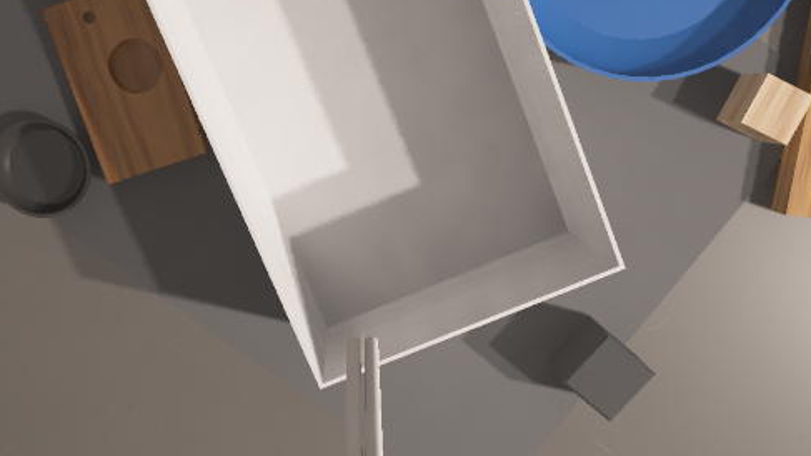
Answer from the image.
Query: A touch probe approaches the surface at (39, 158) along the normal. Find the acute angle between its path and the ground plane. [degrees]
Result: 90°
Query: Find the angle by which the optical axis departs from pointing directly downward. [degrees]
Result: 12°
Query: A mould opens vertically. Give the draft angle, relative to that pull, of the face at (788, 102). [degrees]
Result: 90°
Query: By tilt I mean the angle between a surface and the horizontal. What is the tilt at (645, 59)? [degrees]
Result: 29°
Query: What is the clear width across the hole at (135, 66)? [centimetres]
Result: 3.0 cm
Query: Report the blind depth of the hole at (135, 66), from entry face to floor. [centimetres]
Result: 1.0 cm
